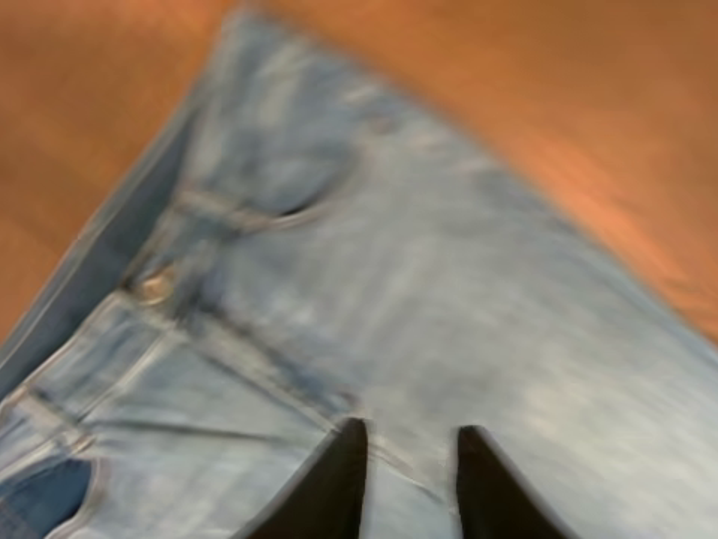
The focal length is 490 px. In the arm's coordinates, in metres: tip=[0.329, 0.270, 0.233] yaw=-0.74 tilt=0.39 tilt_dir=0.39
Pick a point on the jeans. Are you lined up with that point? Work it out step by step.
Jeans: pixel (320, 271)
Where the gripper would land: (351, 282)
Error right in the image: about -0.021 m
Error up in the image: about 0.008 m
Image right, in the arm's axes = (cos(yaw), sin(yaw)) = (cos(-0.74), sin(-0.74)) = (0.738, -0.674)
Image up, in the arm's axes = (-sin(yaw), cos(yaw)) = (0.674, 0.738)
Move = error right * image right + error up * image up = -0.021 * (0.738, -0.674) + 0.008 * (0.674, 0.738) = (-0.010, 0.020) m
New position = tip + move = (0.329, 0.270) + (-0.010, 0.020) = (0.319, 0.290) m
Length of the move = sqrt((-0.010)^2 + 0.020^2) = 0.022 m
Lined up (within 0.02 m)? 0.022 >= 0.02, so no
